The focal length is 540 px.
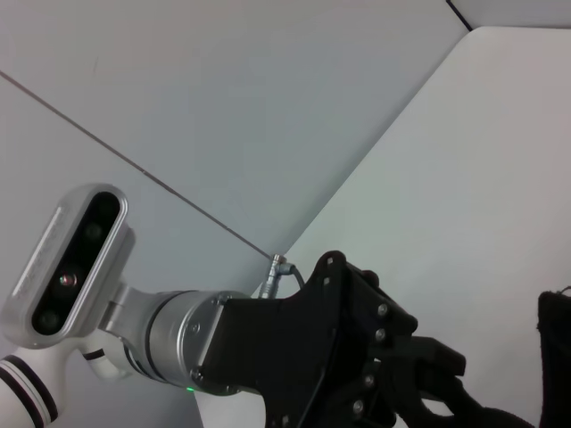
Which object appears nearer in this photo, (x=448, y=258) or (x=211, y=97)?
(x=448, y=258)

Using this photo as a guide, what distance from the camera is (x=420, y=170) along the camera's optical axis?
1.971 feet

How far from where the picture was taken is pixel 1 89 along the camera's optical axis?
1.870 feet

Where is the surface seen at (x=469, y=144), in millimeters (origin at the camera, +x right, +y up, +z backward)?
(185, 74, -566)

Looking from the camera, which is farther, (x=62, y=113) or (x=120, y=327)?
(x=62, y=113)

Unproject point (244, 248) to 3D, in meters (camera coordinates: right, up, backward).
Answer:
(-0.065, -0.045, -0.734)

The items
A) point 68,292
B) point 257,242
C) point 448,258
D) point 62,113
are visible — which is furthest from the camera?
point 257,242

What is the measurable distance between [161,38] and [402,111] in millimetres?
330

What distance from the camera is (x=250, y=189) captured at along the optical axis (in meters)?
0.708

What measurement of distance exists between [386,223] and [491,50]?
24.2 cm

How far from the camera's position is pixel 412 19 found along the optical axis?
705 millimetres

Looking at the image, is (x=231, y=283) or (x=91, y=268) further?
(x=231, y=283)

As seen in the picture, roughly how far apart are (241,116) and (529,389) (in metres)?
0.444

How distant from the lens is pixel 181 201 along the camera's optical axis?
0.682 metres

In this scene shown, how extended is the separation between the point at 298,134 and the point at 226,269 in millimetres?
208

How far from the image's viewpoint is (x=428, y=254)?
519 millimetres

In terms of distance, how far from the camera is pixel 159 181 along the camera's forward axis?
26.16 inches

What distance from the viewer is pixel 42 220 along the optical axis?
63.1 cm

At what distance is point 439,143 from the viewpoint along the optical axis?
1.985 ft

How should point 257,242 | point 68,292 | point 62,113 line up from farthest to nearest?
point 257,242
point 62,113
point 68,292

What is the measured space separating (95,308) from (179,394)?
52.9 cm

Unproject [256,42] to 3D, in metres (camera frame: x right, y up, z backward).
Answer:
(-0.042, 0.207, -0.648)

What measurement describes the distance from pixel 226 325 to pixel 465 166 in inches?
15.08
